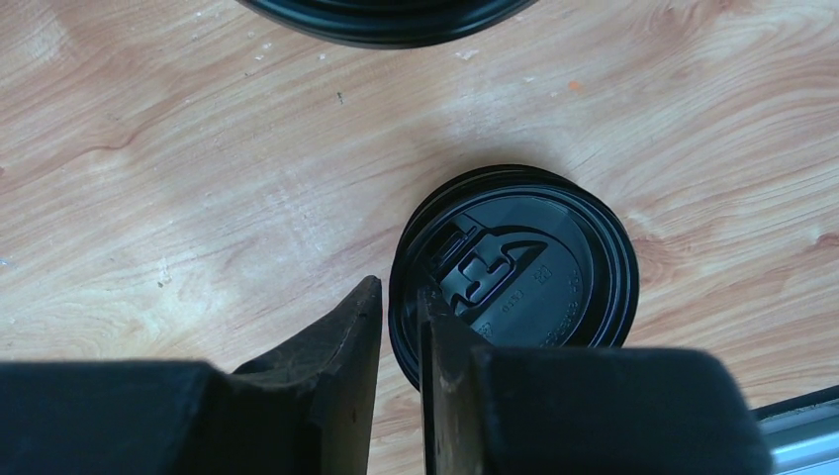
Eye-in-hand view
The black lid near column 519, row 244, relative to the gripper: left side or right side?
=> My answer: right.
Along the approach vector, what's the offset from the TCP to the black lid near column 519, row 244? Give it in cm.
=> Still 1.9 cm.
